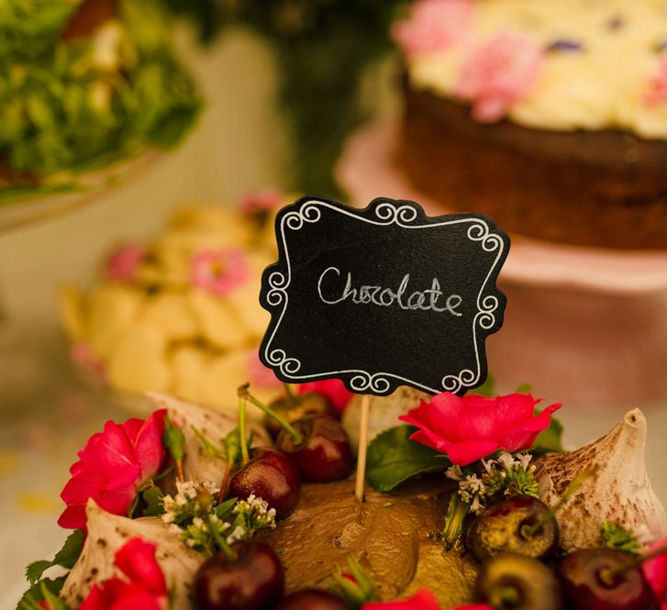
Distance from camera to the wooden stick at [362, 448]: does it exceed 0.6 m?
No.
